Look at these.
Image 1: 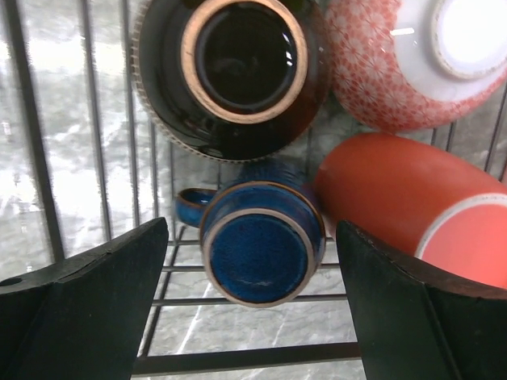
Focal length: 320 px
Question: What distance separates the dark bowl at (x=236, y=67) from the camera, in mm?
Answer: 134 mm

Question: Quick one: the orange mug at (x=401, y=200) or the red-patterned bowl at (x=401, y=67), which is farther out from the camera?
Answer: the red-patterned bowl

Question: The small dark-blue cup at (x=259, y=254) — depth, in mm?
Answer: 141 mm

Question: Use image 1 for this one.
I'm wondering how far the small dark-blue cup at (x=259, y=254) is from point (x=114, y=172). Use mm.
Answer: 137 mm

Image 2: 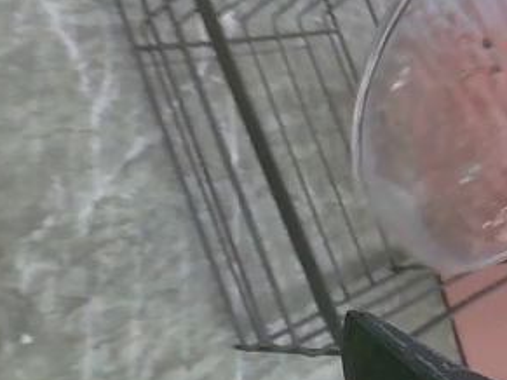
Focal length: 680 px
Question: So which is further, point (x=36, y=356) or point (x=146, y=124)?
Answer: point (x=146, y=124)

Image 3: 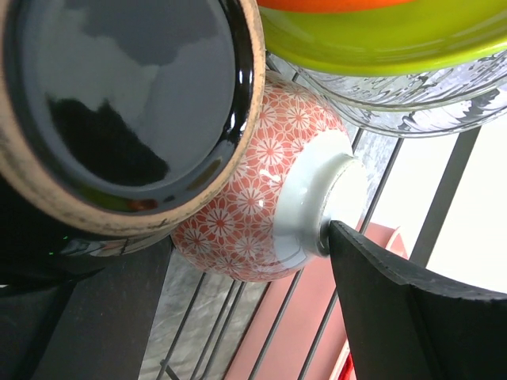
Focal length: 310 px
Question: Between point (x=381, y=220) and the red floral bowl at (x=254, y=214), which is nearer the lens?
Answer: the red floral bowl at (x=254, y=214)

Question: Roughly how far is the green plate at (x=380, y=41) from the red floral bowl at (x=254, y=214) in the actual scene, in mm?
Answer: 76 mm

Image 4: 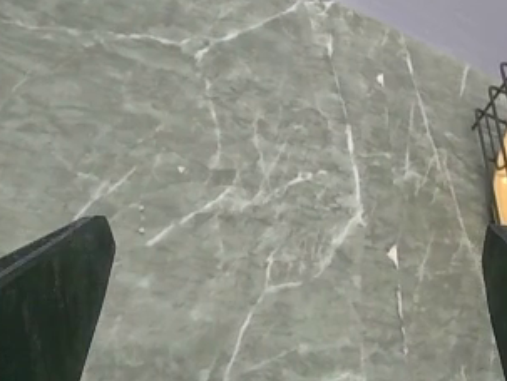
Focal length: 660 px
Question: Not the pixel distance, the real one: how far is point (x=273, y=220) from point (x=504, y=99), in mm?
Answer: 380 mm

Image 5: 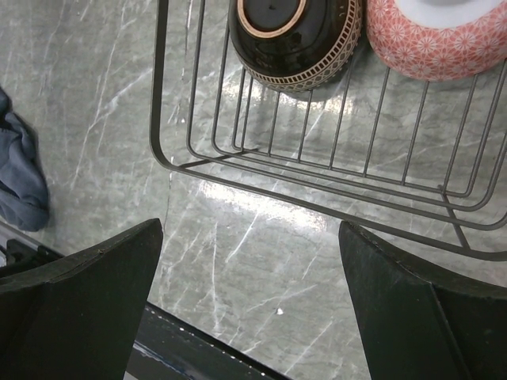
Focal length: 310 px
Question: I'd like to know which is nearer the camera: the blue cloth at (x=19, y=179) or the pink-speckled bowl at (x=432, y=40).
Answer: the pink-speckled bowl

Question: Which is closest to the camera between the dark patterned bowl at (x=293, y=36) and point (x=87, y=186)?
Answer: the dark patterned bowl at (x=293, y=36)

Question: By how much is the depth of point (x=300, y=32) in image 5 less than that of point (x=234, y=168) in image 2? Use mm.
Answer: 248 mm

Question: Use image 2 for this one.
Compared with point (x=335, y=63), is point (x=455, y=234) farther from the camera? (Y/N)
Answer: N

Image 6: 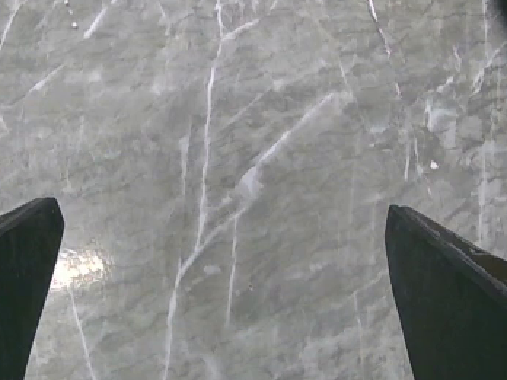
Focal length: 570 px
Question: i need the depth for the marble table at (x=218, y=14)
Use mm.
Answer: 357 mm

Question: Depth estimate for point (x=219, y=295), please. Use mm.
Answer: 313 mm

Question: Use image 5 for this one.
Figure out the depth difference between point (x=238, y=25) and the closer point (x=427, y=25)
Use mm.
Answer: 45 mm

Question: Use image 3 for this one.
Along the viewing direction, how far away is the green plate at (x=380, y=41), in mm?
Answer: 100 mm

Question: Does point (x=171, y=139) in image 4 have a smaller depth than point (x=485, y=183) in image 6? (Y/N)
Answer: N

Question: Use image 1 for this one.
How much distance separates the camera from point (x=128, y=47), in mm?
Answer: 203 mm

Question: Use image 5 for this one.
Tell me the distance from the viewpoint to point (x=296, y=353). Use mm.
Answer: 338 mm

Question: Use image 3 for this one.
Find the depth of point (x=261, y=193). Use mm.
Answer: 124 mm

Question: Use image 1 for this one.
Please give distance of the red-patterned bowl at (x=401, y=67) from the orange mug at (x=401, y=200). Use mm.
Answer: 72 mm

